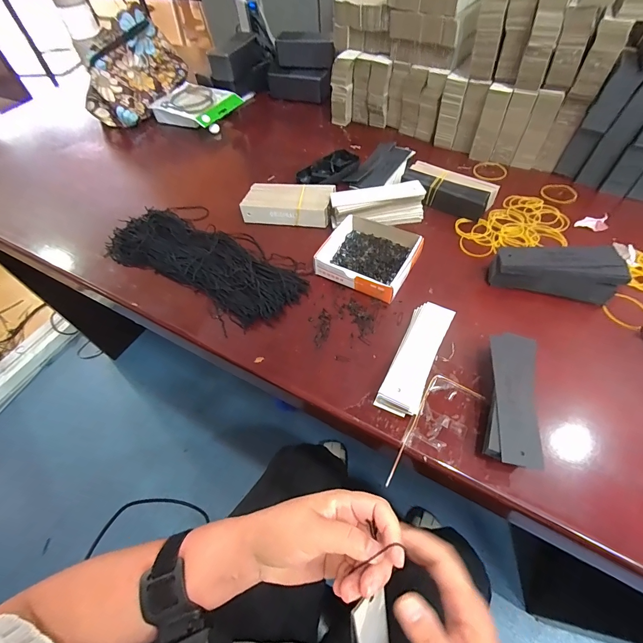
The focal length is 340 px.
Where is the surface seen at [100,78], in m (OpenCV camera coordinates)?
(-0.448, -0.493, 0.689)

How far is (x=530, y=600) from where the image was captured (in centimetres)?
78.4

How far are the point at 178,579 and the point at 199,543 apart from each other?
0.085ft

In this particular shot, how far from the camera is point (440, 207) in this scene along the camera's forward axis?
0.500 meters

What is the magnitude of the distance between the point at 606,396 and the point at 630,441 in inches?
1.79

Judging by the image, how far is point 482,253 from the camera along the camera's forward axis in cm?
45.0

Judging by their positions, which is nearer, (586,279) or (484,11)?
(586,279)

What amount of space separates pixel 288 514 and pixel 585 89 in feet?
2.068

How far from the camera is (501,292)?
1.362ft

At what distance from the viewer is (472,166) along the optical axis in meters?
0.572

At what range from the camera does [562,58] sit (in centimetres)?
44.0

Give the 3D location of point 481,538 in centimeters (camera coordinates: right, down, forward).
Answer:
(39.9, 54.0, 84.7)

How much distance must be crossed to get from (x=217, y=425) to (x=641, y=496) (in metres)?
1.023

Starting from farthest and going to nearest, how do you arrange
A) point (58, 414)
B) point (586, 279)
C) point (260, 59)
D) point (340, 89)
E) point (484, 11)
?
point (58, 414) > point (260, 59) > point (340, 89) > point (484, 11) > point (586, 279)

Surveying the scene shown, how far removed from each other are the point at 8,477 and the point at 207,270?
1.144 m

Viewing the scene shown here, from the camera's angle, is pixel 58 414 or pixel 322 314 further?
pixel 58 414

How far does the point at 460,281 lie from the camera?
42.7cm

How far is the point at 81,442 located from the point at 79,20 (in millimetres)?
1120

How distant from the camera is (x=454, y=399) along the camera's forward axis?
0.343 metres

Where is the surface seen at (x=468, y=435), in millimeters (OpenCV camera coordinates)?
(139, 108, 322)

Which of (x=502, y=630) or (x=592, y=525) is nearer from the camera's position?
(x=592, y=525)

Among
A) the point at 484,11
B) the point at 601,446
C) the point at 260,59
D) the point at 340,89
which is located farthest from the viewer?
the point at 260,59

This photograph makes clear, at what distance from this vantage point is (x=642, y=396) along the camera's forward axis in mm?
334
